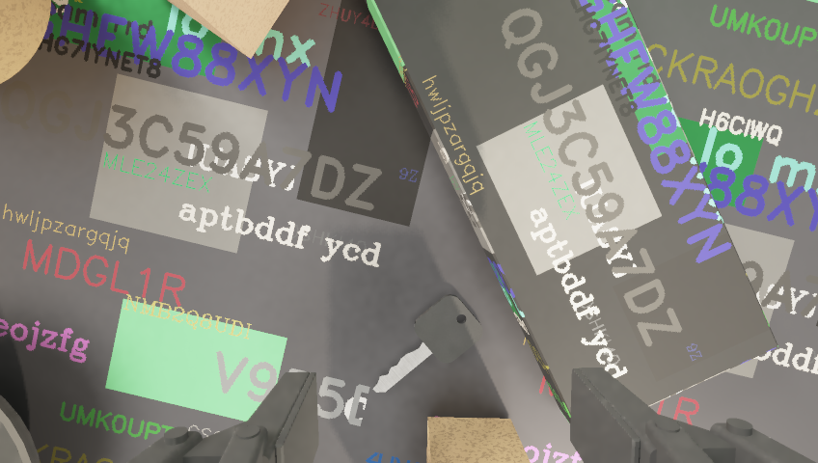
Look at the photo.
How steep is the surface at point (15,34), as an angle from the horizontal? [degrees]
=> 84
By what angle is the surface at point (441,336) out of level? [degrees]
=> 0
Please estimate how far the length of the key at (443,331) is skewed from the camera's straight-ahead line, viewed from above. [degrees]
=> 46
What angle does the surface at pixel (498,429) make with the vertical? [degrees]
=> 0
